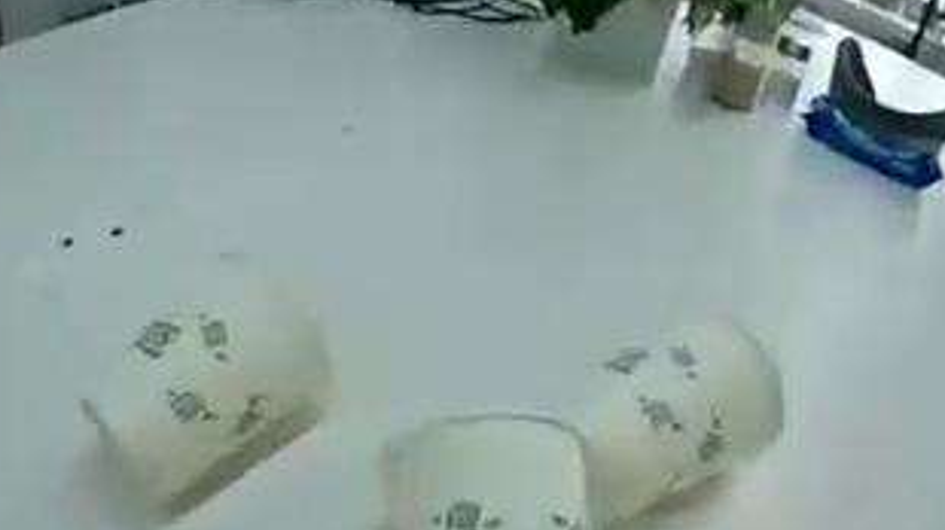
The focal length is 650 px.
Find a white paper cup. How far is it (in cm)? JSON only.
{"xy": [687, 409], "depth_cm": 22.9}
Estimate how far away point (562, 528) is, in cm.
18.2
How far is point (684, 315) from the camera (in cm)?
36.1
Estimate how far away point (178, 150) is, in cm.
42.3
